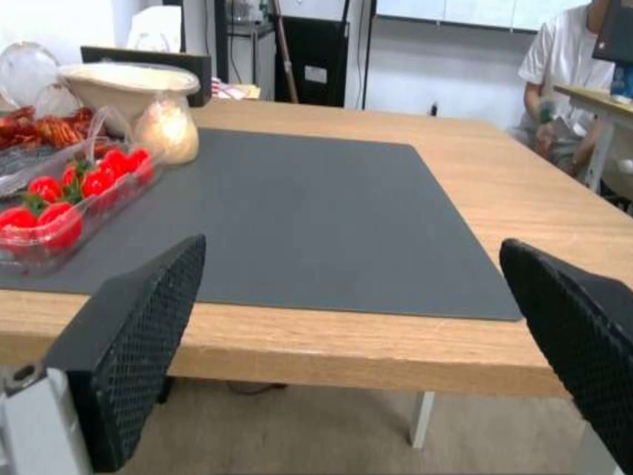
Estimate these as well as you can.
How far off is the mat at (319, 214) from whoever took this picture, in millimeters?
379 mm
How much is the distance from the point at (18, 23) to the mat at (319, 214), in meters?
0.791 m
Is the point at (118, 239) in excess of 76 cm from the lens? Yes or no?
no
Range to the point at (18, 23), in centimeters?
74.3 cm
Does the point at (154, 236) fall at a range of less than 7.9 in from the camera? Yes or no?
no
